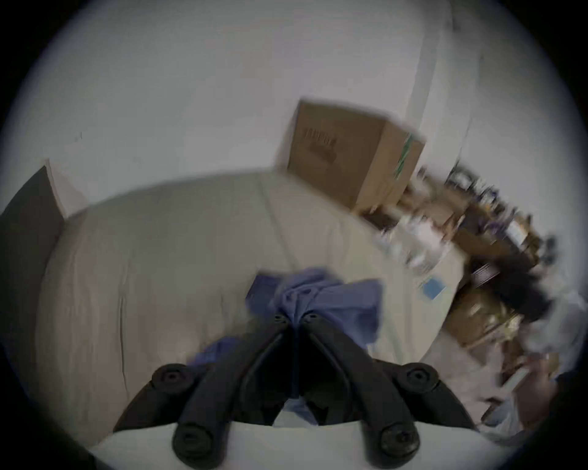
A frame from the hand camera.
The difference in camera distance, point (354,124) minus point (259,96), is -97 mm.
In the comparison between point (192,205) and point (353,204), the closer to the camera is point (192,205).
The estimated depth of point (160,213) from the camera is 548 mm.
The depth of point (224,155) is 874 mm.
